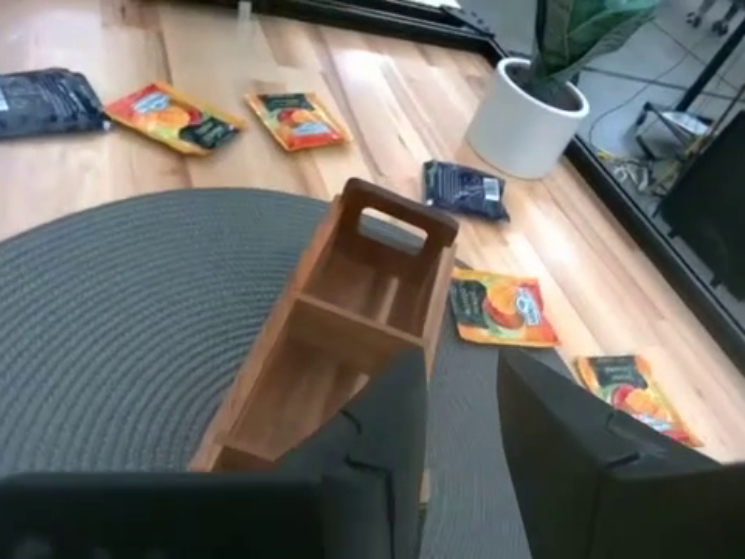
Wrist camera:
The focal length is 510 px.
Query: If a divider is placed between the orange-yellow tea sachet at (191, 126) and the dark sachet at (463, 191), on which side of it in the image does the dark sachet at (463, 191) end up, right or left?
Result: Right
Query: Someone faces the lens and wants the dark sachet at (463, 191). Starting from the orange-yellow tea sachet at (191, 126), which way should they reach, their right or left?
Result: Left
